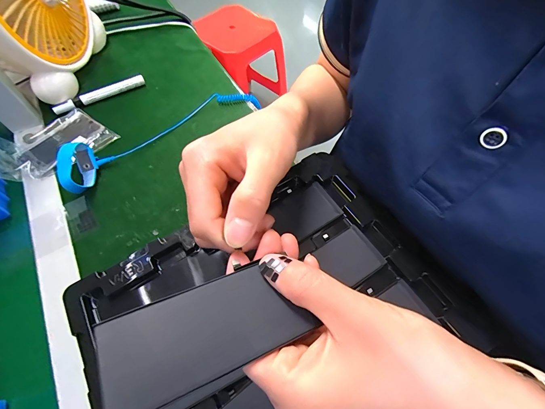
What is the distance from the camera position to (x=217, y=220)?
165mm

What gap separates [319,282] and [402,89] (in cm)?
14.4

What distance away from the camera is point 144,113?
1.485ft

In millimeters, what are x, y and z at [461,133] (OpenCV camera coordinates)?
(111, -42, 170)

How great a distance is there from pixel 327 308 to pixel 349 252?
0.133 metres

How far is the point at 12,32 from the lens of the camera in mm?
367

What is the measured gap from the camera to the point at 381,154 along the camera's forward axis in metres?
0.216

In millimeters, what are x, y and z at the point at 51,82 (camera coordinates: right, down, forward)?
(-330, -182, 431)

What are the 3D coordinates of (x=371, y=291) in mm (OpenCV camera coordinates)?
(82, 73, 240)

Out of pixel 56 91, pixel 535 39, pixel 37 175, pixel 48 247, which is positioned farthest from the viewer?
pixel 56 91

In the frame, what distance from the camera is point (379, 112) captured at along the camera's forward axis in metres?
0.208

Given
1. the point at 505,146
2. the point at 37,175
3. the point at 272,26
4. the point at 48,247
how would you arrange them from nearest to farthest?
the point at 505,146 < the point at 48,247 < the point at 37,175 < the point at 272,26

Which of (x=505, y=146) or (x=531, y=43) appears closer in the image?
(x=531, y=43)

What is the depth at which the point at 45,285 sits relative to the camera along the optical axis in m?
0.315

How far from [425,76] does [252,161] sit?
0.123 meters

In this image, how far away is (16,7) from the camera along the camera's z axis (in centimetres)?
37.2

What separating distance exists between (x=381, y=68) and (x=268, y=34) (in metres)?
1.053

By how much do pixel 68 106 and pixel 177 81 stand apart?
0.560ft

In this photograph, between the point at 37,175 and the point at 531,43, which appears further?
the point at 37,175

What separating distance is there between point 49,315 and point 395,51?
1.310 feet

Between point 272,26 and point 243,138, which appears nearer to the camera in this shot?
point 243,138

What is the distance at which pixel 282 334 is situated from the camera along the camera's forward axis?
0.456ft

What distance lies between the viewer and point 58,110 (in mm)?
443
